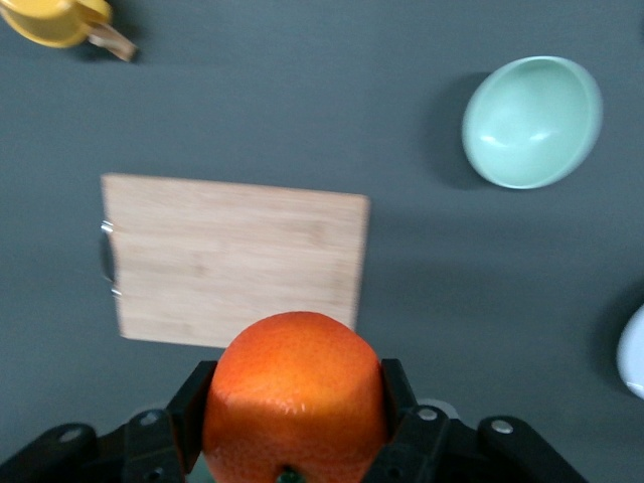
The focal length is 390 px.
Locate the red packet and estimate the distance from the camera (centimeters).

This photo doesn't show any red packet.

How far does the camera sit from pixel (191, 92)? (in centimeters) Round it.

45cm.

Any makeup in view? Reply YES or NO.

NO.

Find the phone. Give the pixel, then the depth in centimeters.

I can't find the phone in this picture.

